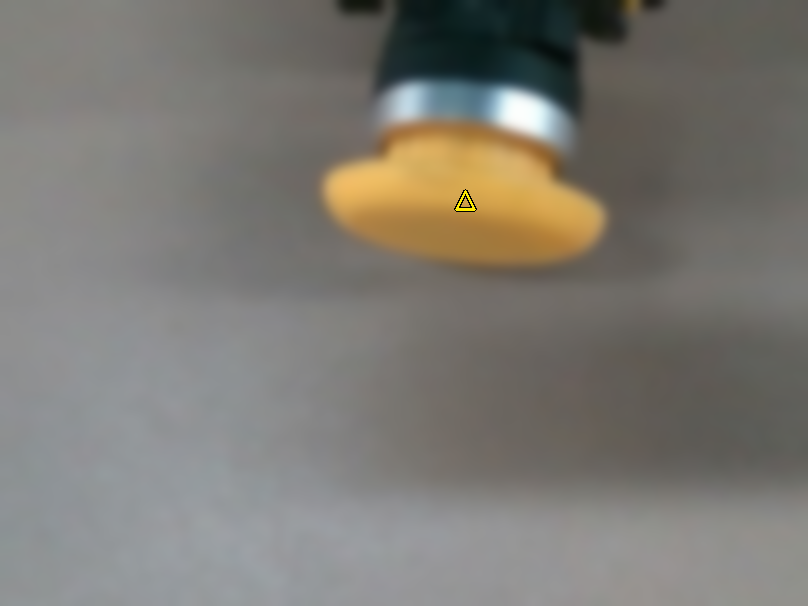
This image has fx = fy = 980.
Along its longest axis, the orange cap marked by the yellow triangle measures 4.1 centimetres.
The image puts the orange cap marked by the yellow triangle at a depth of 13.5 centimetres.
